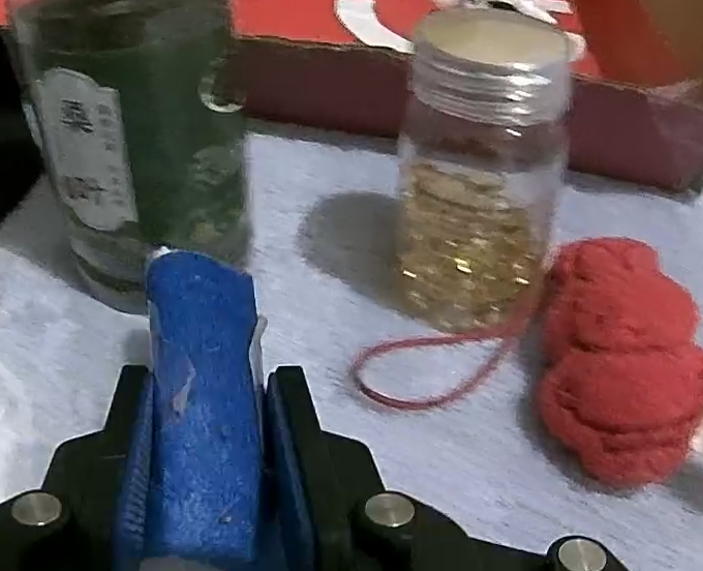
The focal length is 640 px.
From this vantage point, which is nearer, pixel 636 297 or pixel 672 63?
pixel 636 297

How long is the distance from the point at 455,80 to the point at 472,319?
0.069 meters

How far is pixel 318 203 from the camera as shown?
0.702 feet

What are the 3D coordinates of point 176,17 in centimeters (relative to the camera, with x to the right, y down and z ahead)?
(-3.6, -5.8, 12.4)

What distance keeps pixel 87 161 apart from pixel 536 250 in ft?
0.387

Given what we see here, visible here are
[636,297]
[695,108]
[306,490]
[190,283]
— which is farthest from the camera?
[695,108]

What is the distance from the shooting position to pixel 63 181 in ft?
0.489

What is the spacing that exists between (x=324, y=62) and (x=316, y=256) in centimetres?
6.7

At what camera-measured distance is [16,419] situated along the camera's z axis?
148 mm

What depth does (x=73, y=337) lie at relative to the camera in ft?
0.553

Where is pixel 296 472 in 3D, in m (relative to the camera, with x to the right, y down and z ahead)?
(-0.007, 0.027, 0.091)

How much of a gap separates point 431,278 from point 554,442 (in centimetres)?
5.5

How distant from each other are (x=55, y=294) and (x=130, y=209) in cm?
4.9

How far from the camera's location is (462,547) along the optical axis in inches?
3.01

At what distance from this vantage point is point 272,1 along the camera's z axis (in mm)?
326

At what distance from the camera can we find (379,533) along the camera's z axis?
78 mm

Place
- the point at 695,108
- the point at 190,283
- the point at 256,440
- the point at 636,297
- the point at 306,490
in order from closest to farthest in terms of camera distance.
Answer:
the point at 306,490 < the point at 256,440 < the point at 190,283 < the point at 636,297 < the point at 695,108

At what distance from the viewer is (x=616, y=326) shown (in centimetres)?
14.7

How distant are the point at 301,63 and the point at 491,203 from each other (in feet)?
0.318

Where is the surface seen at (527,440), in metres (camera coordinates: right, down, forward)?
(0.046, 0.039, 0.155)

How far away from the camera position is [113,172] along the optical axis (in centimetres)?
14.3

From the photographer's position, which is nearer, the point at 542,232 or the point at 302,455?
the point at 302,455

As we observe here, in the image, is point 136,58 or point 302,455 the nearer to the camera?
point 302,455
